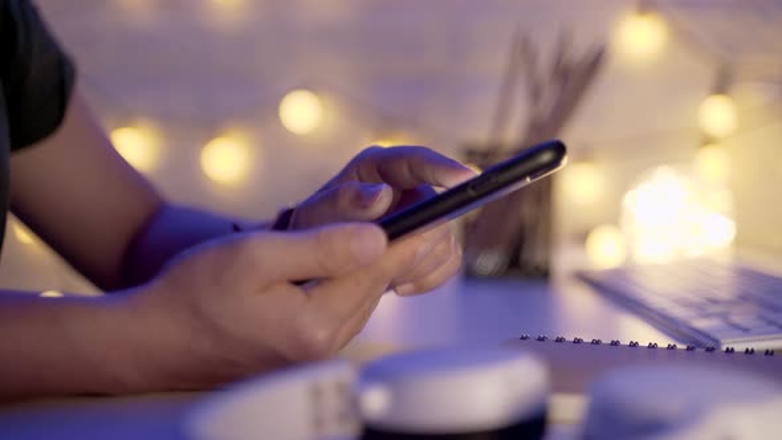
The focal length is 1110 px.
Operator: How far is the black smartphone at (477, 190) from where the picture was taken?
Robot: 58.4cm from the camera.
